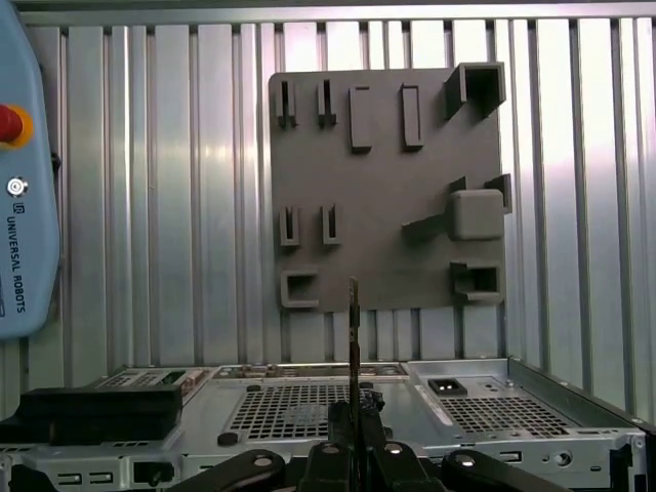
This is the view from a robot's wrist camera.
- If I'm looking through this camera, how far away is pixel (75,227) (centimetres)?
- approx. 36.6 cm
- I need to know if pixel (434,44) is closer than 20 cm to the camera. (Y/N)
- N
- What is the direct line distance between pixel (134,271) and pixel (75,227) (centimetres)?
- approx. 6.8 cm
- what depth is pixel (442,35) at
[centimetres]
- approx. 37.7 cm
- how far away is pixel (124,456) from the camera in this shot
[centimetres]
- approx. 19.6 cm
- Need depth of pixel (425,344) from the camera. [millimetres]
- approx. 370 mm
